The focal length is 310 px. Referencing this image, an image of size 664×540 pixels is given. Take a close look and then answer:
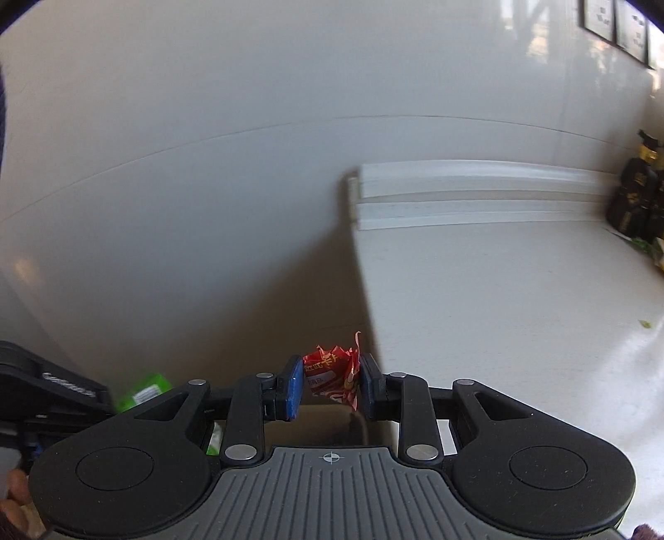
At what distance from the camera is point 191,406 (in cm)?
7.0

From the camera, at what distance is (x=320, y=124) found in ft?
0.819

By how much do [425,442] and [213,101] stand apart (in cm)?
28.8

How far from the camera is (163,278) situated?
347mm

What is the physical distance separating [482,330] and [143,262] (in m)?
0.370

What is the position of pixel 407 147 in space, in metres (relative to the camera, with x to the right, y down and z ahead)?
(0.068, -0.132, 0.267)

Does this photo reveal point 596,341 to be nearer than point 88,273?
Yes

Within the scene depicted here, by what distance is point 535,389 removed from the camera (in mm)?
172

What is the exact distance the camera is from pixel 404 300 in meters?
0.238

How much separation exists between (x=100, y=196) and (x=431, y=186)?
1.179 ft

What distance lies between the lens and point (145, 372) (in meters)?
0.480

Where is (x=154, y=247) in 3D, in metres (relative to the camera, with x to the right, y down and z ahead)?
(-0.212, -0.046, 0.318)

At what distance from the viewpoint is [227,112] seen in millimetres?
233

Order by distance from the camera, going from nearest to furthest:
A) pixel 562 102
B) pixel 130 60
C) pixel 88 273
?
pixel 130 60 → pixel 562 102 → pixel 88 273

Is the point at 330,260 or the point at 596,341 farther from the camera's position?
the point at 330,260

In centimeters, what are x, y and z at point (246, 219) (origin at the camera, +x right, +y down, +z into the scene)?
(-9.2, -6.9, 30.6)

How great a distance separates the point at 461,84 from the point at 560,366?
254 millimetres

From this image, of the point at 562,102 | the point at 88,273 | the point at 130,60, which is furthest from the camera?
the point at 88,273

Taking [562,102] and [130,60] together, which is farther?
[562,102]

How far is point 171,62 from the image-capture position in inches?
7.57

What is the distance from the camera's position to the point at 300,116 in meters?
0.243

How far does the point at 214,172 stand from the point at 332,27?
0.571 feet

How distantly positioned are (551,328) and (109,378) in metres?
0.733
